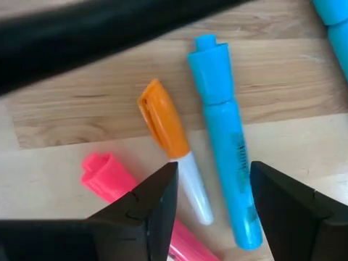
Q1. Is the robot's tool lined up with the orange-capped marker near (172, 141), allowing 14 millimetres of error? Write 1 for yes and 0 for no.
A1. 0

Q2. Is the robot's tool lined up with the pink marker near (118, 184), allowing 22 millimetres of error? Write 1 for yes and 0 for no.
A2. 0

Q3. Is the robot's tool lined up with the cyan marker near (224, 137), allowing 30 millimetres of error? Write 1 for yes and 0 for no.
A3. 1

Q4. How far must the end effector move forward until its tips are level with the orange-capped marker near (172, 141)? Measure in millimetres. Use a full sentence.
A4. The forward offset of the orange-capped marker near (172, 141) from the gripper's fingertips along the gripper's axis is 5 millimetres.

